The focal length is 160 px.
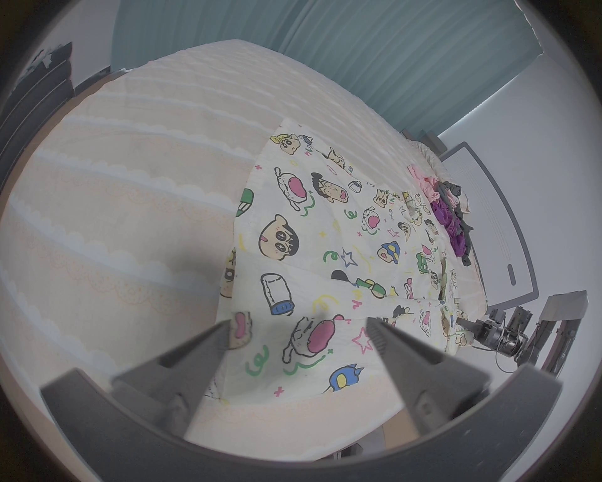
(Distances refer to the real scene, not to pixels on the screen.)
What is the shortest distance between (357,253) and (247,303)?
147 mm

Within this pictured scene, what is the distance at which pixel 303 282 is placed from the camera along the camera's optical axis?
0.444ft

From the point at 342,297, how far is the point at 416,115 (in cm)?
201.5

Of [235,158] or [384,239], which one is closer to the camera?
[235,158]

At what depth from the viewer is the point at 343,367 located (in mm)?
123

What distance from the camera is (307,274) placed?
0.466 feet

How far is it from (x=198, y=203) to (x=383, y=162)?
48.8 cm

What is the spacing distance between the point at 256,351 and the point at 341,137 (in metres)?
0.423

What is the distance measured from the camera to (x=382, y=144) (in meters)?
0.513

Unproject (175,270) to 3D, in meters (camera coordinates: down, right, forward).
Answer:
(0.022, -0.095, 0.104)

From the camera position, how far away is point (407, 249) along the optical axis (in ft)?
0.890

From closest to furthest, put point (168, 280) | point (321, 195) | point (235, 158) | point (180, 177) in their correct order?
point (168, 280) → point (180, 177) → point (235, 158) → point (321, 195)

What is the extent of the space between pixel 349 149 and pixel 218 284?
366 millimetres

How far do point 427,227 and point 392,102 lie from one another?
1493mm

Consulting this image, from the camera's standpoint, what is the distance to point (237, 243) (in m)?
0.135

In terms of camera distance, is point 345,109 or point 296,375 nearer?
point 296,375

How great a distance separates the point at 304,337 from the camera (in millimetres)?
115

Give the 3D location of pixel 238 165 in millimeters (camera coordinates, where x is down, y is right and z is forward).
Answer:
(-85, -70, 168)

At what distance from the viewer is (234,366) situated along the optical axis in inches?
3.60

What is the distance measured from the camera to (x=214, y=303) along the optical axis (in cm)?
11.0

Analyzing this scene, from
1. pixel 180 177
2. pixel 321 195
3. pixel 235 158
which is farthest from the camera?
pixel 321 195

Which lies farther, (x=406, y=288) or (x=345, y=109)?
(x=345, y=109)

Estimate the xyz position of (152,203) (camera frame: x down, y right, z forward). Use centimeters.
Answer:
(-3.3, -12.9, 11.0)
